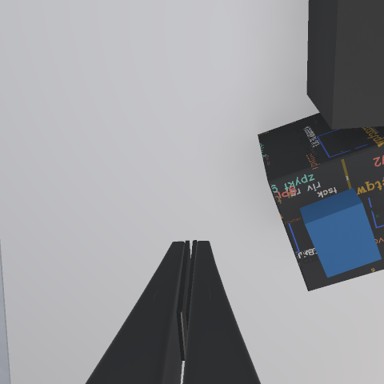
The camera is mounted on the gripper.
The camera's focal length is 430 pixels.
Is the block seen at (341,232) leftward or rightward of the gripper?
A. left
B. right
B
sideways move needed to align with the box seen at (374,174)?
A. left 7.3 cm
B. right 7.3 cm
B
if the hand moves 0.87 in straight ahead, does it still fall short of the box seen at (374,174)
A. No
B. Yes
B
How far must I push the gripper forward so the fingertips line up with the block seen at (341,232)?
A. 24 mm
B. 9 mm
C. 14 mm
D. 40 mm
D
